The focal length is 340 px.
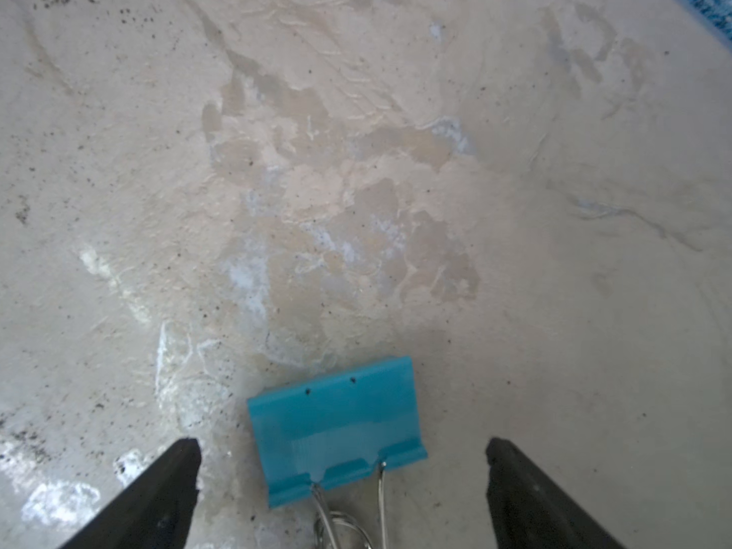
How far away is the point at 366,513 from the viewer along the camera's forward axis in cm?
12.2

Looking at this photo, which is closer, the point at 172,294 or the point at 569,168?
the point at 172,294

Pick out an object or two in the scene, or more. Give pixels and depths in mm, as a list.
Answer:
- clip (336,431): 103 mm

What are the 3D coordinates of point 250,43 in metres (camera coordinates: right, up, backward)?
(-0.049, 0.091, -0.138)

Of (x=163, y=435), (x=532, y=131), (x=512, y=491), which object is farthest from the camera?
(x=532, y=131)

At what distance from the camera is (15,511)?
101mm

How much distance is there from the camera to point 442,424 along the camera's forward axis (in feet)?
0.43

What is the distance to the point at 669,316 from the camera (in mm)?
156

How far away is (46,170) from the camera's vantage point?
11.6cm

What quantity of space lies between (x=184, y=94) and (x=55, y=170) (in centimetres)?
5.4

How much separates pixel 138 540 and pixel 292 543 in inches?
2.49

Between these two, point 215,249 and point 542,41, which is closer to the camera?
point 215,249

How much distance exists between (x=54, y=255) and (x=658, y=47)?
0.28 metres

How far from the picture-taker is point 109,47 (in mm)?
127

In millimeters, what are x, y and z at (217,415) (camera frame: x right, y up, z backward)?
(-53, -46, -117)

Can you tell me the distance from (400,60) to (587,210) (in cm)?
10.3

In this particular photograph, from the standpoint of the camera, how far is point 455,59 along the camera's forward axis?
0.509 ft

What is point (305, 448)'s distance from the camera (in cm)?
10.2
